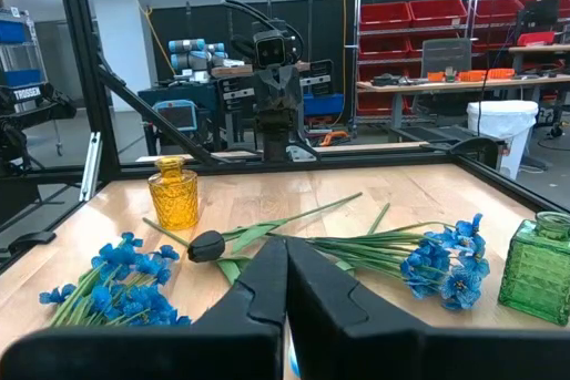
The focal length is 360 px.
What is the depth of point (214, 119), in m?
2.820
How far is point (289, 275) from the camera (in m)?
0.084
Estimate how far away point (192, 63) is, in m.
2.680
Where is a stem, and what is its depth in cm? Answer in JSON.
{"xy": [155, 226], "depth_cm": 54.8}
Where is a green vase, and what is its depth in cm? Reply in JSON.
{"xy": [550, 247], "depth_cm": 30.0}
